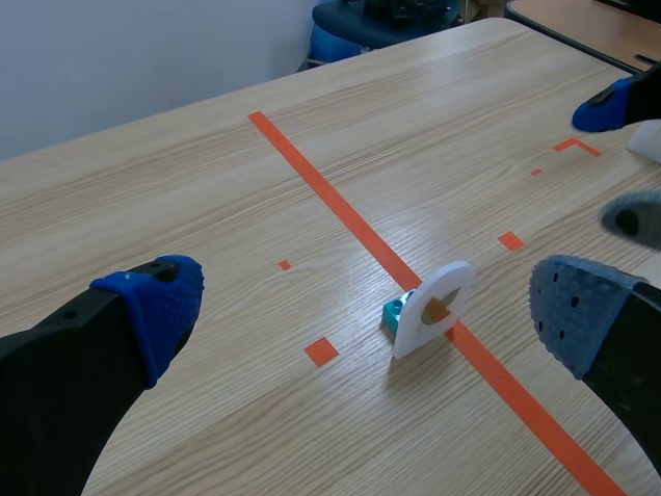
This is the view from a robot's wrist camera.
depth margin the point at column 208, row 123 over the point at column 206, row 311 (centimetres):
14.2
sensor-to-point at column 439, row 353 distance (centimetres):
30.6
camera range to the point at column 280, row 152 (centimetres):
43.8
